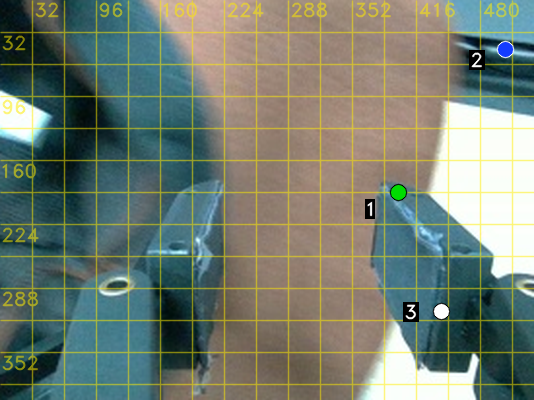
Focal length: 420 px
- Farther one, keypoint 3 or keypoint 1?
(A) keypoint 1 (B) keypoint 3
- (A) keypoint 1
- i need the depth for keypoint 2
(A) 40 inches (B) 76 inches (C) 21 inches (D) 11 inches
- (B) 76 inches
